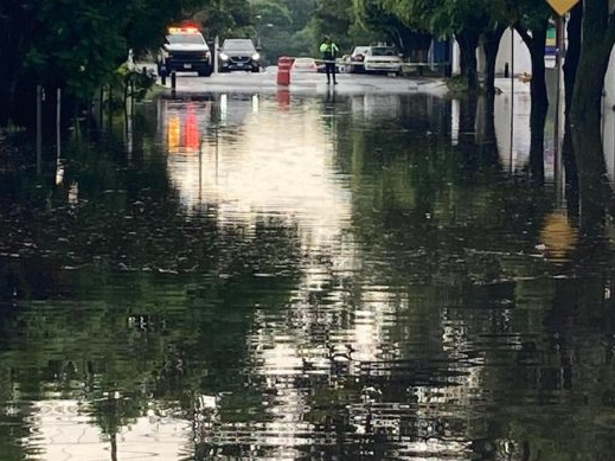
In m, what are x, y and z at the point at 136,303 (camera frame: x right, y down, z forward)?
(-1.19, 0.51, 12.57)

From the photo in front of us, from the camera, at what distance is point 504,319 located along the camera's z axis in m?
12.0

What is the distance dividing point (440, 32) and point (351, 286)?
143 feet

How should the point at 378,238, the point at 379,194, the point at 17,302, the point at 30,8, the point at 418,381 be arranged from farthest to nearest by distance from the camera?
1. the point at 30,8
2. the point at 379,194
3. the point at 378,238
4. the point at 17,302
5. the point at 418,381

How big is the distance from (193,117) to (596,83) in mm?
9582

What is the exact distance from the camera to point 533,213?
19.2 meters

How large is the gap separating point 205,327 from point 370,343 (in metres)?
1.18

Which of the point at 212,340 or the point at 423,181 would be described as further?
the point at 423,181

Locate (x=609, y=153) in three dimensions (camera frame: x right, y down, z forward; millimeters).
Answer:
(5001, -1275, 29691)

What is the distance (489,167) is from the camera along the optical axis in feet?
85.7

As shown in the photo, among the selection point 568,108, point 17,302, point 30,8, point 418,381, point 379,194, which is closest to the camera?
point 418,381

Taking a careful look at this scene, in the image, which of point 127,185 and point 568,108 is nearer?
point 127,185

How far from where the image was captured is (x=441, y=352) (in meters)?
10.7

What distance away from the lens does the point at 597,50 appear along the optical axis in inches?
1635

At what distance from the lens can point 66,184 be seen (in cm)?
2244

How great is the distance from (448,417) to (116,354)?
2.56 m

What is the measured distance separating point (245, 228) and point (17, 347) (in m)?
6.79

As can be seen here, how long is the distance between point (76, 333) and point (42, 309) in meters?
1.01

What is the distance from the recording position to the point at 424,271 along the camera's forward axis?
1430 cm

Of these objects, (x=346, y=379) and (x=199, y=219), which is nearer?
(x=346, y=379)

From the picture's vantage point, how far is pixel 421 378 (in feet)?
32.4

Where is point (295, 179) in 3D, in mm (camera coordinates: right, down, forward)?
(-154, -663, 23376)

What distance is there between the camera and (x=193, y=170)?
2490 cm
